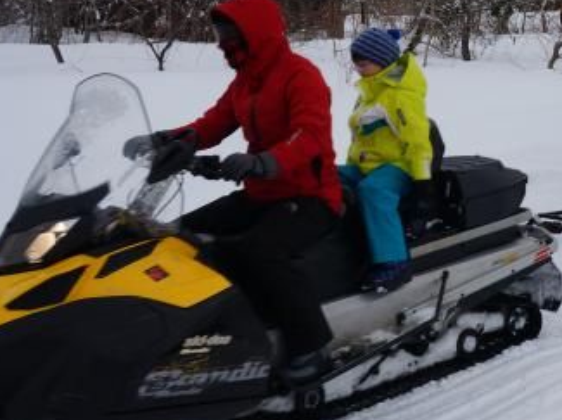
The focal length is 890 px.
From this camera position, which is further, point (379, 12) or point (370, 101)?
point (379, 12)

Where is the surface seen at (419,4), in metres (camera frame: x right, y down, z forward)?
(2.25, -3.37, 14.33)

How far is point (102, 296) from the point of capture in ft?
9.82

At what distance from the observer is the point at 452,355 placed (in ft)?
13.1

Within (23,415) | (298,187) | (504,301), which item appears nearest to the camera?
(23,415)

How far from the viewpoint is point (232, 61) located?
369 centimetres

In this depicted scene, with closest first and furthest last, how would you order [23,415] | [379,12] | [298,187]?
1. [23,415]
2. [298,187]
3. [379,12]

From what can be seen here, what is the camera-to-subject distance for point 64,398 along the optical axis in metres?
2.91

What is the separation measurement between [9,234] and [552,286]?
254cm

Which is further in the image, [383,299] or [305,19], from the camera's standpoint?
[305,19]

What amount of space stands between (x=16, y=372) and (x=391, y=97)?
1752 millimetres

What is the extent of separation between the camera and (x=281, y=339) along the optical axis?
11.2 ft

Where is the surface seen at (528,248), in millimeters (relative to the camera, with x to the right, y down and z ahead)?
(1203, 188, 4228)

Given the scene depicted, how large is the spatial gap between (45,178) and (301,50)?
1145 centimetres

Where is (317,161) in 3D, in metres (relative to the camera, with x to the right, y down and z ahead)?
(0.14, -0.19, 3.47)

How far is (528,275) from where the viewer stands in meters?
4.25

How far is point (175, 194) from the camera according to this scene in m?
3.71

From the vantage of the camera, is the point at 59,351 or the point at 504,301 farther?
the point at 504,301

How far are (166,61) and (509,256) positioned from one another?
1016cm

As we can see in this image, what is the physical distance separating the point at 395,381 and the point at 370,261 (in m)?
0.54

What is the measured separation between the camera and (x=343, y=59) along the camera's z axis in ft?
42.8

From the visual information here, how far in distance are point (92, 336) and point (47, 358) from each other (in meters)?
0.14

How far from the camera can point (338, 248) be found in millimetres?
3617
